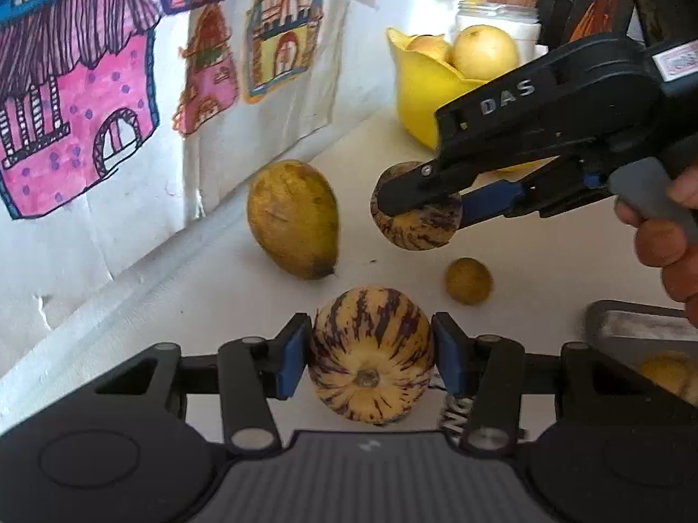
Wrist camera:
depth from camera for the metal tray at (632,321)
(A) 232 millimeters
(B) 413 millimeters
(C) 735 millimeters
(A) 232 millimeters
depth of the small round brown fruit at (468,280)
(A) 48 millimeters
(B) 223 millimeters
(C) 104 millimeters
(B) 223 millimeters
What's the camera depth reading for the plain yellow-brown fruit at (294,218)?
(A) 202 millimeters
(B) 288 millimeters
(A) 202 millimeters
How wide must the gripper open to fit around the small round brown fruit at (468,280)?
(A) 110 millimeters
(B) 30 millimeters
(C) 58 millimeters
(B) 30 millimeters
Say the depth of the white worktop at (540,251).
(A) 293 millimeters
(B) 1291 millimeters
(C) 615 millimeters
(A) 293 millimeters
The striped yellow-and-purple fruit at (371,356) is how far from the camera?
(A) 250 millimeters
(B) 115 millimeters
(B) 115 millimeters
